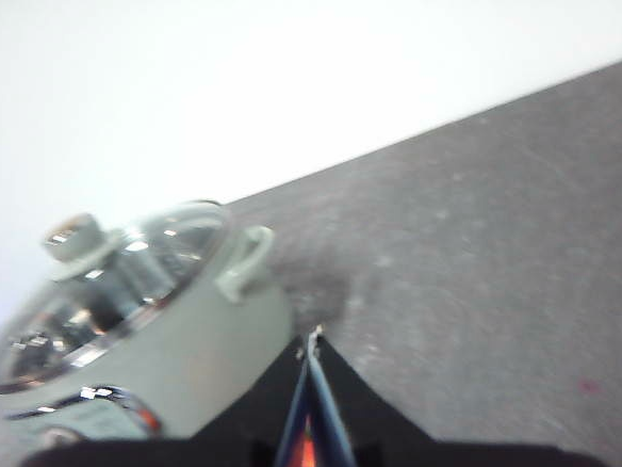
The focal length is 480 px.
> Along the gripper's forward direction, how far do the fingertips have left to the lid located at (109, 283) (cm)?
27.4
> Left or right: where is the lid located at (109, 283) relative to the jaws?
left
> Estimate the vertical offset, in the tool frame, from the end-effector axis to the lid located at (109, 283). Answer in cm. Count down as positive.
10.6
